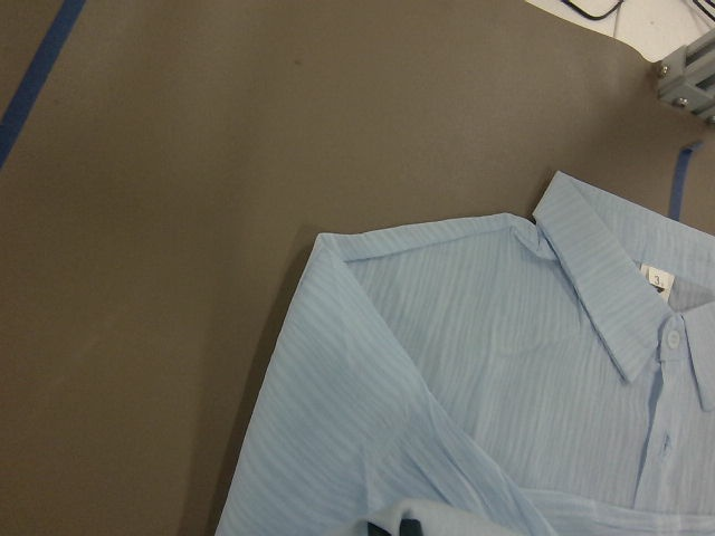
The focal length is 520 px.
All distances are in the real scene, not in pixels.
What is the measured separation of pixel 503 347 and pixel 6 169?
0.907 ft

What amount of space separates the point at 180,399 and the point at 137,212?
9.5 centimetres

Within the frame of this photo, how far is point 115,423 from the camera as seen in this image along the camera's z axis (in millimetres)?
240

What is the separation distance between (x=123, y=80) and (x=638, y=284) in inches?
13.13

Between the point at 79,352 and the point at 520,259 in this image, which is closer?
the point at 79,352

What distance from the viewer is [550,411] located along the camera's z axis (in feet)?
1.001

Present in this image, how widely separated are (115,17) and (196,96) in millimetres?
60

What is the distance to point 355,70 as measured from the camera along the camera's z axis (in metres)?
0.315

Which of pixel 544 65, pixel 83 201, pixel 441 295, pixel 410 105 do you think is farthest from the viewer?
pixel 544 65

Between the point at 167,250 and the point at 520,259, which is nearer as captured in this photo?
the point at 167,250

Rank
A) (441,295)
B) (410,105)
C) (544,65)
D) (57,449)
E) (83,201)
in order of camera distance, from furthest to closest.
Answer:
(544,65) > (410,105) > (441,295) > (83,201) > (57,449)

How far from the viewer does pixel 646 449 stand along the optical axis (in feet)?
1.044

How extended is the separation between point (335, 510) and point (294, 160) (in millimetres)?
186

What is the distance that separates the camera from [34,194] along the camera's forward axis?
250 millimetres

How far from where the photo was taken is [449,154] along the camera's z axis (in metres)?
0.322

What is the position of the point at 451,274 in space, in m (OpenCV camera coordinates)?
(0.055, 0.002, 0.305)

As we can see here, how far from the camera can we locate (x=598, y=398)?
317mm

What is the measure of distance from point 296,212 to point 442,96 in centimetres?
12.5

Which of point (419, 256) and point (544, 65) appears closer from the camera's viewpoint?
point (419, 256)

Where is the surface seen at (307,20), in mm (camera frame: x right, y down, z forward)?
(-30, -151, 313)

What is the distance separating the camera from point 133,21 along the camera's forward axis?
11.09 inches

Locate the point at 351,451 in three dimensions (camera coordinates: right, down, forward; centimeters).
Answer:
(-0.3, 9.3, 26.7)

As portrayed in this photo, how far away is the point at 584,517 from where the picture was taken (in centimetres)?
29.7
